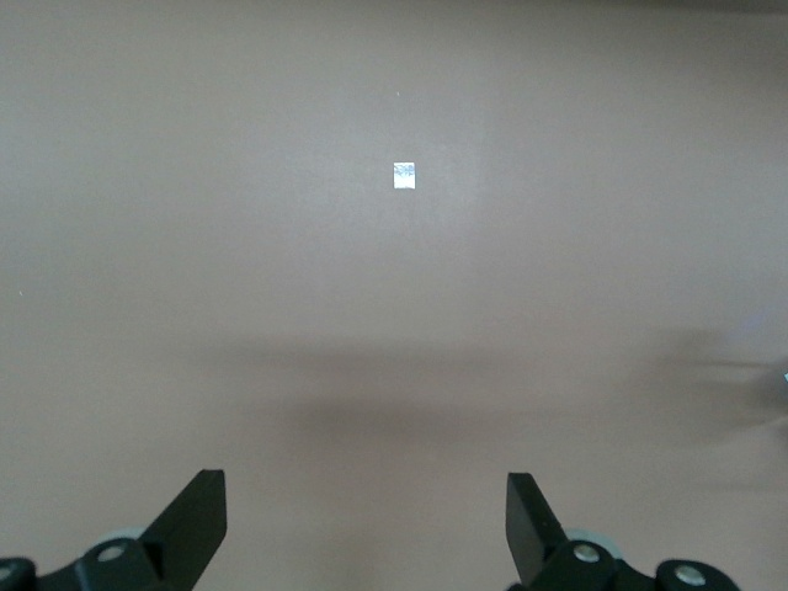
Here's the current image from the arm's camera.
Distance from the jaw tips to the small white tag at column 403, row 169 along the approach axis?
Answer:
41.1 centimetres
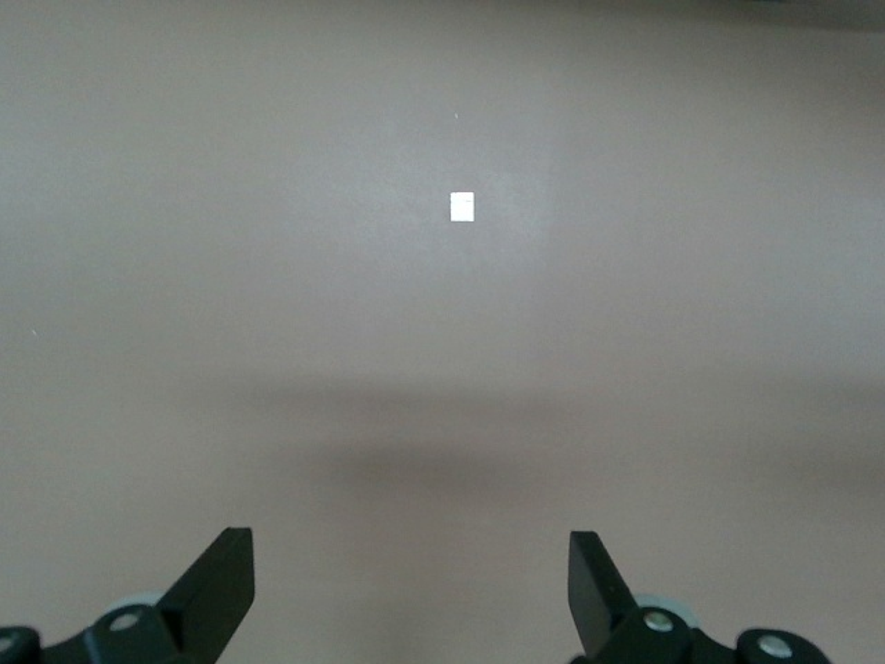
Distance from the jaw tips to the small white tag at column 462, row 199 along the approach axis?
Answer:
41.5 centimetres
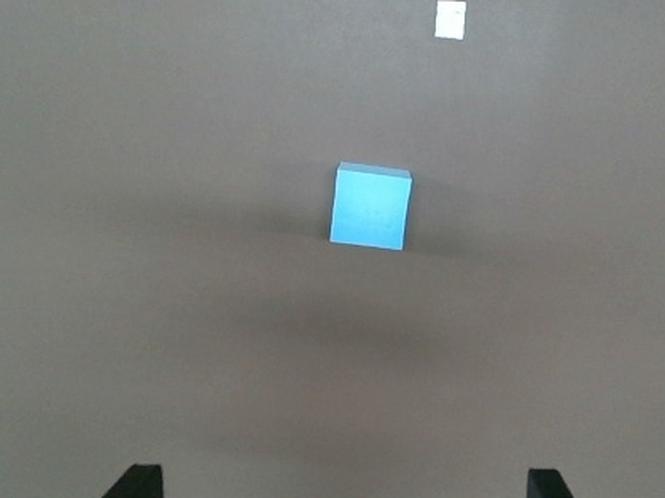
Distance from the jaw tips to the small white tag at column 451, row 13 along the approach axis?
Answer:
37.3 centimetres
